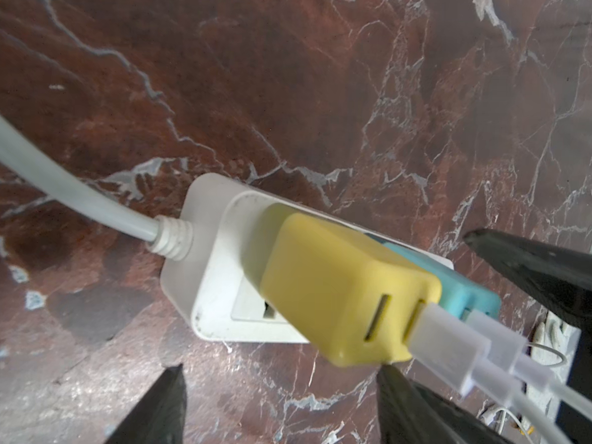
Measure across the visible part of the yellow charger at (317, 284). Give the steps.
Actual size ~ 4.1 cm
Opposite edges: (267, 260), (409, 328)
Size in the image = sqrt((409 - 267)**2 + (328 - 260)**2) = 157 px
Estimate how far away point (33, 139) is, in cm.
10.0
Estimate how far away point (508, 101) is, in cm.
26.5
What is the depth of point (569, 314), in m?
0.14
